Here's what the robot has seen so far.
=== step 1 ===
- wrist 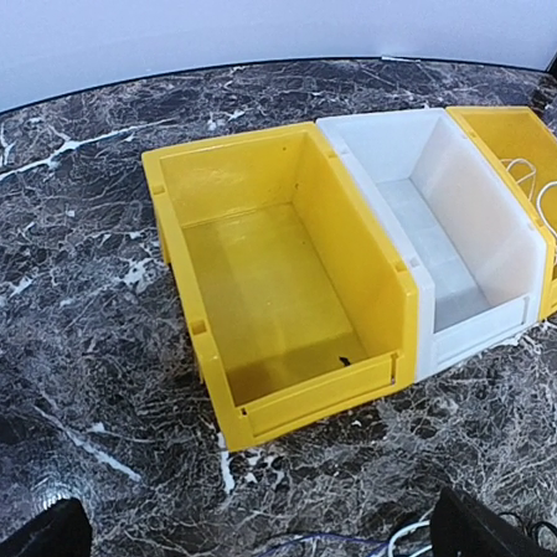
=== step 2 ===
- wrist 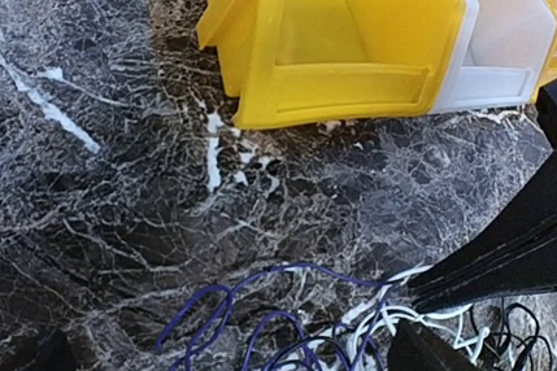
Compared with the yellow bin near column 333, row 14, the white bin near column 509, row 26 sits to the right in the photo.
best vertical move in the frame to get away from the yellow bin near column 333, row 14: down
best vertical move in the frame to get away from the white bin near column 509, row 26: down
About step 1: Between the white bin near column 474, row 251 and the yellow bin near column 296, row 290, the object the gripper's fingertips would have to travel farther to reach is the white bin.
